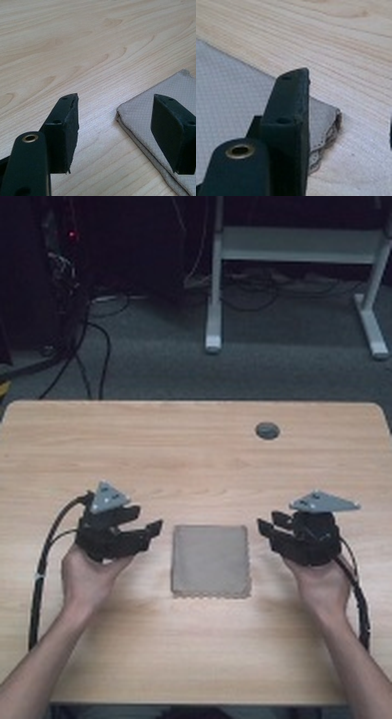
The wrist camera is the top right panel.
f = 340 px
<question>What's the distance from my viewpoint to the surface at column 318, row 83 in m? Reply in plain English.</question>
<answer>In this image, the depth of the surface at column 318, row 83 is roughly 0.202 m.</answer>
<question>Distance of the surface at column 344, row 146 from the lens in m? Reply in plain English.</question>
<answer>The distance between the camera and the surface at column 344, row 146 comes out to 0.175 m.</answer>
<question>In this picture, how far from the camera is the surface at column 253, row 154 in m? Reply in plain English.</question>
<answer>The camera is separated from the surface at column 253, row 154 by 0.072 m.</answer>
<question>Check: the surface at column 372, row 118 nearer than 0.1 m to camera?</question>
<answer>no</answer>
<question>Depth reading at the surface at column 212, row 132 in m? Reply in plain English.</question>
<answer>The surface at column 212, row 132 has a depth from the camera of 0.194 m.</answer>
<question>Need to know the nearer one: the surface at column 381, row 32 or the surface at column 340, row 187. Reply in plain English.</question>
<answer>Between the surface at column 340, row 187 and the surface at column 381, row 32, the nearer to the camera turns out to be the surface at column 340, row 187.</answer>
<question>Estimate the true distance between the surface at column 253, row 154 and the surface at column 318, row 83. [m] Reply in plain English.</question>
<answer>The real-world distance between the surface at column 253, row 154 and the surface at column 318, row 83 is approximately 0.133 m.</answer>
